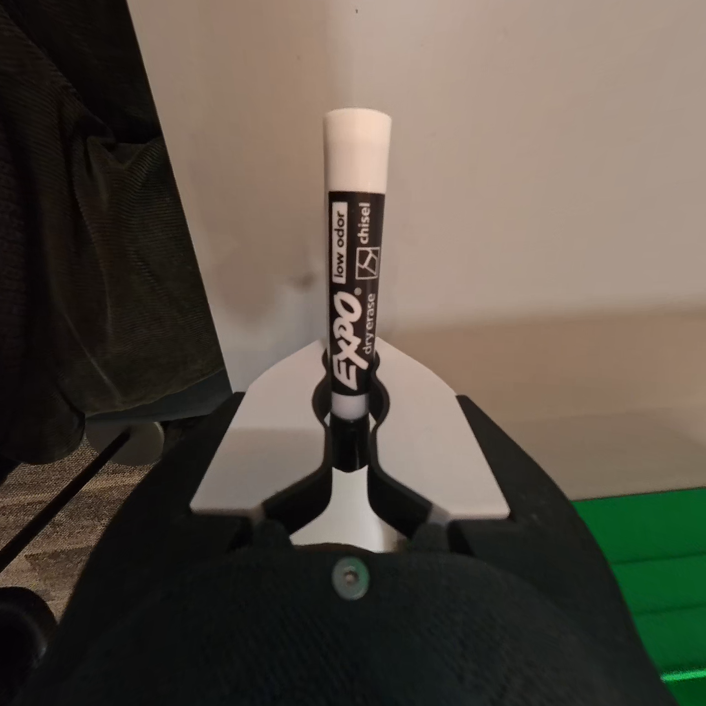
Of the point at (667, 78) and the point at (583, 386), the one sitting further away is the point at (583, 386).
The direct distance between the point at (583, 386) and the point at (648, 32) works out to 17cm.
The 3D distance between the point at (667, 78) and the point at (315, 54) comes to 16cm.
